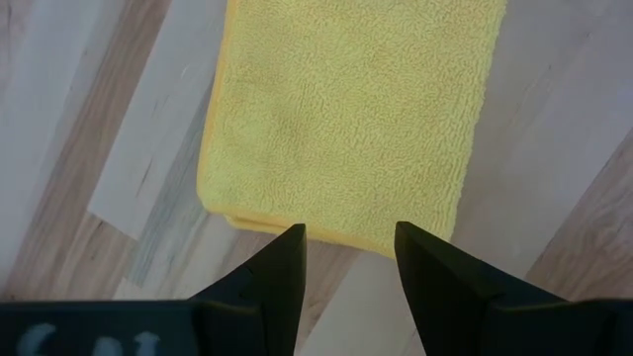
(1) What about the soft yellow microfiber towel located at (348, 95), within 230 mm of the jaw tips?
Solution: Yes
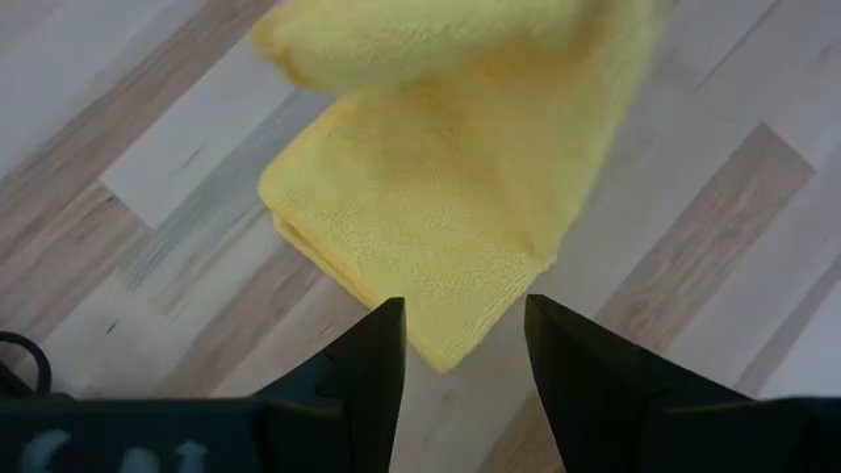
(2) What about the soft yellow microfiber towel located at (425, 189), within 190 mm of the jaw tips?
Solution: Yes
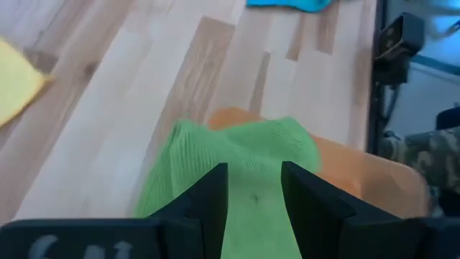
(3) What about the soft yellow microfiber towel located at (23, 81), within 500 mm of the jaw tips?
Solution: Yes
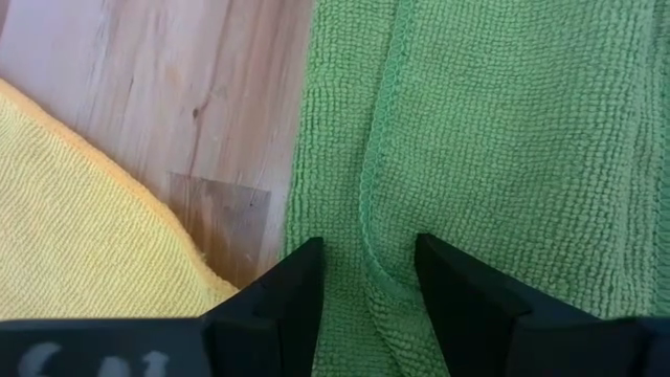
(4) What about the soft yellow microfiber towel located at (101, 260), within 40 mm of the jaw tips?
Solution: No
